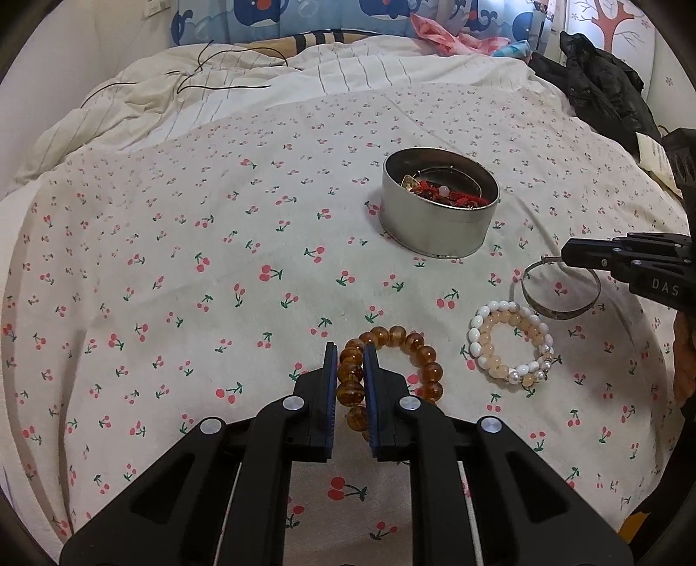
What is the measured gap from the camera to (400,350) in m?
0.16

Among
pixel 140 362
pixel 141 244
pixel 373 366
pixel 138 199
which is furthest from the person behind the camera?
pixel 138 199

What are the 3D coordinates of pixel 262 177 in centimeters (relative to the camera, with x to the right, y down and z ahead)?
(-8.9, -11.3, 26.1)

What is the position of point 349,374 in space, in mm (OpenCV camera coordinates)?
(1, 42, 119)

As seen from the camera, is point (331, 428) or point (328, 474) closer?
point (331, 428)

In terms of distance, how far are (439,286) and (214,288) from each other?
0.545 ft

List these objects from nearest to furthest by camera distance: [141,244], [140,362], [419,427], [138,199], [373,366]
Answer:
[419,427] < [373,366] < [140,362] < [141,244] < [138,199]

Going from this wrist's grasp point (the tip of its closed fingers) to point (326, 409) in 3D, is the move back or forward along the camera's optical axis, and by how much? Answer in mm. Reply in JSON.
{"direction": "back", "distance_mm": 51}

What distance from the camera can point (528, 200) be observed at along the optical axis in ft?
0.73

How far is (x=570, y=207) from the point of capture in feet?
0.76

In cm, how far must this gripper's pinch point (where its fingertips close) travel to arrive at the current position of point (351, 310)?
4.7

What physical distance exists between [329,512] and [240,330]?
5.02 inches

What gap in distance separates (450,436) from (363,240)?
6.39 inches

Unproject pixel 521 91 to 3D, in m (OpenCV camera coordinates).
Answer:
(0.505, -0.553, 0.495)

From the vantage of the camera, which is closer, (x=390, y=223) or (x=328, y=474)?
(x=328, y=474)

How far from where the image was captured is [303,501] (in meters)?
0.10

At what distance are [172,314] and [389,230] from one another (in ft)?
0.61

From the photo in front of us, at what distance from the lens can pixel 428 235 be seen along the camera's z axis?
7.39 inches

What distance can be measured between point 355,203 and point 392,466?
20.4cm

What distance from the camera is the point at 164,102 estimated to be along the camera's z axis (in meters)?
0.46

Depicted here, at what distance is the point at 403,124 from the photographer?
1.122 feet

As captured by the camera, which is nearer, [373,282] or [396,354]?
[396,354]

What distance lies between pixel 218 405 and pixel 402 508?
119 millimetres

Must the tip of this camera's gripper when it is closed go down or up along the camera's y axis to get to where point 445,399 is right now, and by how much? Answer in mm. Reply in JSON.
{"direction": "down", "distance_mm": 31}

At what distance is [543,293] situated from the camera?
175 mm

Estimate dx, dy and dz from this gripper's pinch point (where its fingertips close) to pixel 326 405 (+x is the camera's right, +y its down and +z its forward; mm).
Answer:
(-6, 4, -50)

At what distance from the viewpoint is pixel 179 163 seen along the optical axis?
11.63 inches
